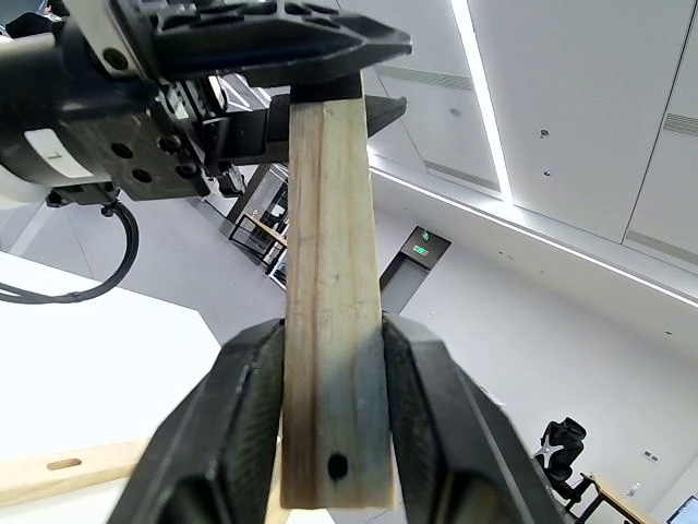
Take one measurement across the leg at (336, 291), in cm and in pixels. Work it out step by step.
Physical size ≈ 2.7 cm
Edges: (287, 291), (378, 291)
Apparent size = 378 - 287 = 91 px
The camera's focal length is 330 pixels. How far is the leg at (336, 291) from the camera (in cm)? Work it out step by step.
Distance = focal length · physical size / apparent size = 330 · 2.7 / 91 = 9.8 cm
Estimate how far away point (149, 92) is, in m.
0.12
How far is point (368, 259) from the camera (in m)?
0.10
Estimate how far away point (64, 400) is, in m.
0.40
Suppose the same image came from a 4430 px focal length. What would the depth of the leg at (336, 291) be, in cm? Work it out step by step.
Distance = focal length · physical size / apparent size = 4430 · 2.7 / 91 = 131.4 cm
